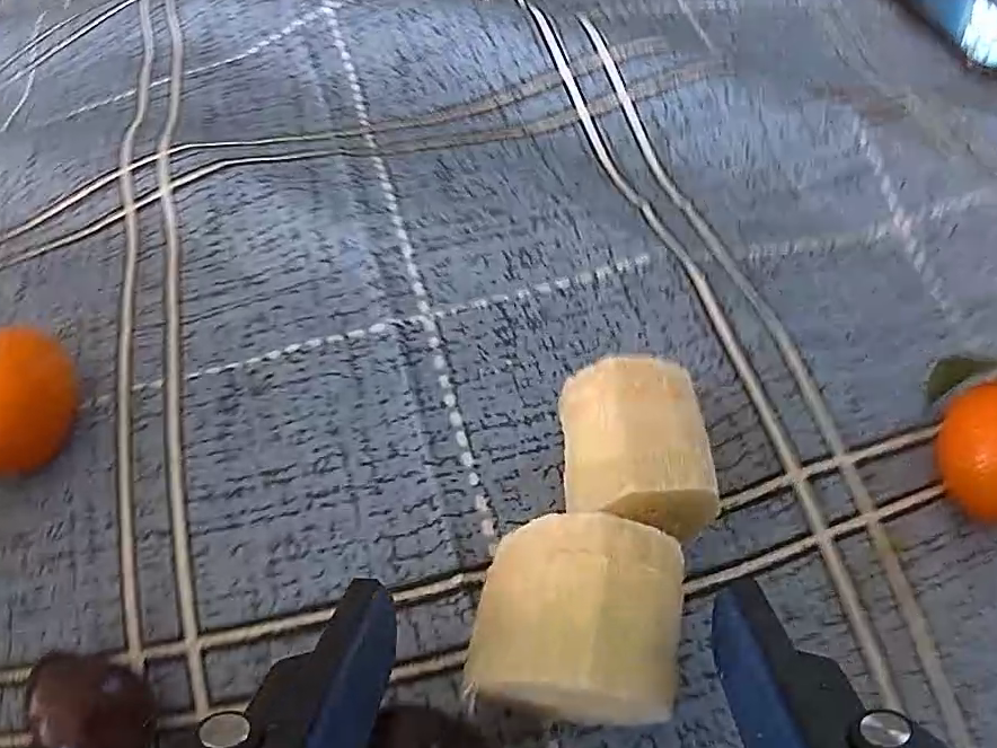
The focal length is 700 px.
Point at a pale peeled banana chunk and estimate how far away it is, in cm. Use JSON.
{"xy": [580, 612], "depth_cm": 10.7}
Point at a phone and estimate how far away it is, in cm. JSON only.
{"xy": [987, 36], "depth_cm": 28.6}
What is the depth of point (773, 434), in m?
0.164
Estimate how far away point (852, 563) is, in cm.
14.8
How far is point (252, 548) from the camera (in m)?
0.140
